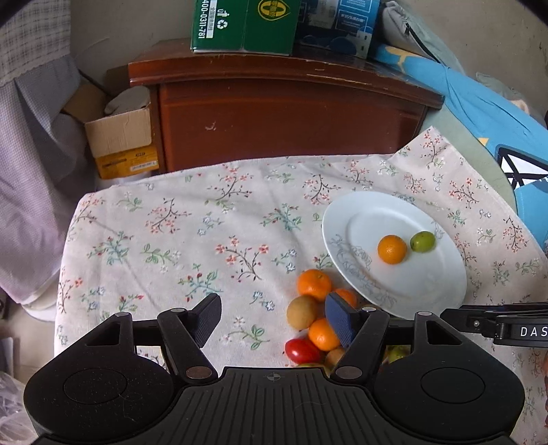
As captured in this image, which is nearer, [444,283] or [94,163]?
[444,283]

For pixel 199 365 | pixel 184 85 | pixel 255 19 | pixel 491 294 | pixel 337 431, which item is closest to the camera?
pixel 337 431

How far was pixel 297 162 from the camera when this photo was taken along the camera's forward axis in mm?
370

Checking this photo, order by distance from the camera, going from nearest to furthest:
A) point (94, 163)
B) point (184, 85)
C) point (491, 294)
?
point (184, 85), point (491, 294), point (94, 163)

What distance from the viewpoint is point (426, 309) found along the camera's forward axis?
0.747ft

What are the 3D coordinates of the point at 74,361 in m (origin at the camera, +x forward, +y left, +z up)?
(0.052, 0.060, -0.038)

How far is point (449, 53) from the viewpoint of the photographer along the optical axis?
346mm

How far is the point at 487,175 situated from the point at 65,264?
0.600 meters

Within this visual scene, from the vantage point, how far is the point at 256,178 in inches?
13.27

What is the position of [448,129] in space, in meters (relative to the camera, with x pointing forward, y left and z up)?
(0.356, -0.315, 0.194)

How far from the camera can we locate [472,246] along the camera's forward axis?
327mm

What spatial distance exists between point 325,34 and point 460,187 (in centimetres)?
41.1

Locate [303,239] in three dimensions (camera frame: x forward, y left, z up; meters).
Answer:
(0.290, -0.033, -0.003)

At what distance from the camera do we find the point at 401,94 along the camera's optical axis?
31.7 centimetres

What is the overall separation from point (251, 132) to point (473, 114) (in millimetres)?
369

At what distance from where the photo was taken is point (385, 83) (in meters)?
0.296

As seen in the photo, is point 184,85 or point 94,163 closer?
point 184,85

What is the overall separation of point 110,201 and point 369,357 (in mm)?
330

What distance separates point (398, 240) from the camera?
26.4 centimetres

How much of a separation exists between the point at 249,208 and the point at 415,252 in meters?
0.218

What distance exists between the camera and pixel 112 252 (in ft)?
0.779

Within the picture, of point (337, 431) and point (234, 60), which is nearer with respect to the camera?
point (337, 431)

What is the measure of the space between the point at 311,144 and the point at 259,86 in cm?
13.1
